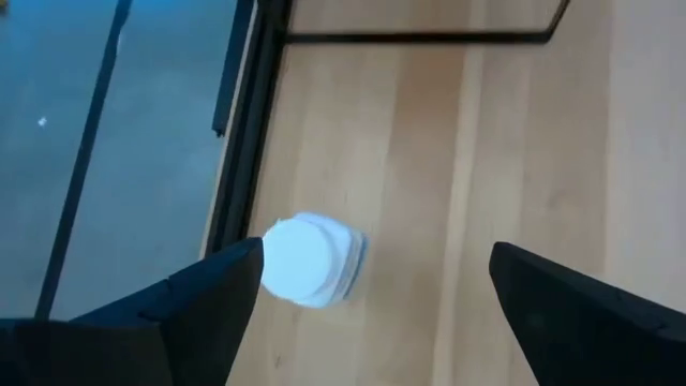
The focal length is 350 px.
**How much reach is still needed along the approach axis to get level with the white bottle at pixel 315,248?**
Roughly 53 millimetres.

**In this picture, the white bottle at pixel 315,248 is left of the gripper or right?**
Left, no doubt.

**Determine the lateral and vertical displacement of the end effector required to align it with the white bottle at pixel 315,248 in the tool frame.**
It's 25 millimetres left and 26 millimetres down.

